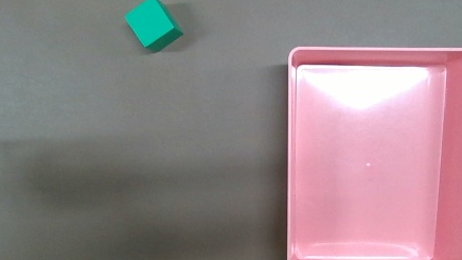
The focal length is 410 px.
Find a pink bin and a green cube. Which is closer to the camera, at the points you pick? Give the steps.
Pink bin: pixel (385, 120), depth ≈ 60.9 cm
Green cube: pixel (152, 22), depth ≈ 53.9 cm
Depths: 53.9 < 60.9
Answer: green cube
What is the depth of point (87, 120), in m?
0.615
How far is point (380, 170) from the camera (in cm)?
62.4
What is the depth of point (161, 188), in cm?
63.3
